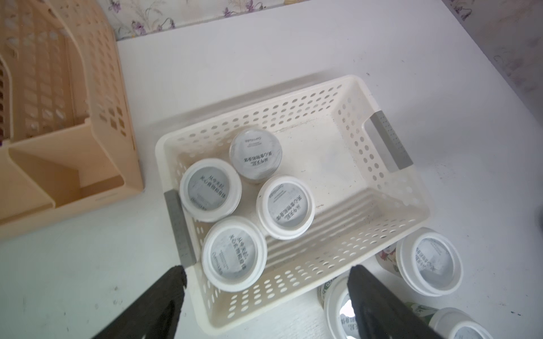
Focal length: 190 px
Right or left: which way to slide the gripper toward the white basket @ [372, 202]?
right
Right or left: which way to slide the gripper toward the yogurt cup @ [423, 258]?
right
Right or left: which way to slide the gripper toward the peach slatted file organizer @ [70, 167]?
left
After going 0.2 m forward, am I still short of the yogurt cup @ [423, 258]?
no
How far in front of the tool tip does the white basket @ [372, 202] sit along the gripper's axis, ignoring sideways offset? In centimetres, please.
19.0 cm
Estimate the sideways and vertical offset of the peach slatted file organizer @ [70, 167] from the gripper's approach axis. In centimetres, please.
27.6 cm to the left / 3.2 cm down
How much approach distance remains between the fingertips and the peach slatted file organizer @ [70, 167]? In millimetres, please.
174 mm
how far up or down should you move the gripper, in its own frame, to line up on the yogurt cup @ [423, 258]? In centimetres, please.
11.1 cm down
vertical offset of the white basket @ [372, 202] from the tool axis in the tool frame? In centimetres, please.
10.1 cm down
